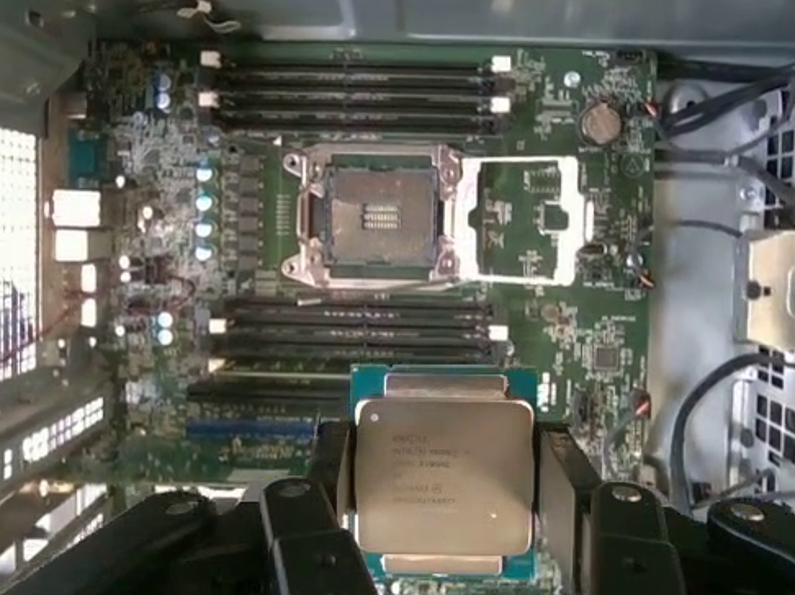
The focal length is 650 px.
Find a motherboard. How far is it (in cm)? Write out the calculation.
Position in the image: (324, 208)
Edges: (115, 262), (643, 262)
Size in pixels = 643 - 115 = 528 px
Real size ≈ 27.7 cm
Depth = focal length × real size / size in pixels = 650 × 27.7 / 528 = 34.1 cm
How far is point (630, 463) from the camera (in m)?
0.35
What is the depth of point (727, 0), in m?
0.27
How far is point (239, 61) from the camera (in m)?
0.34
